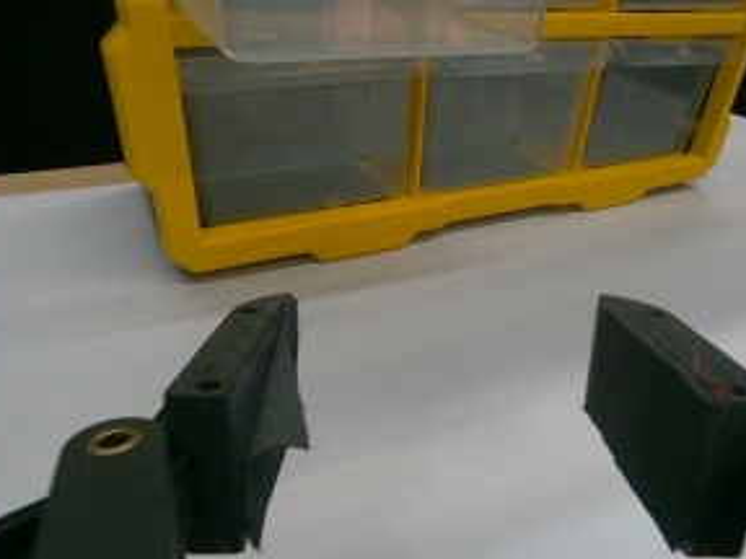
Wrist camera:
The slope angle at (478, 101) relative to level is 86 deg.
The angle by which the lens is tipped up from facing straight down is 59 deg.
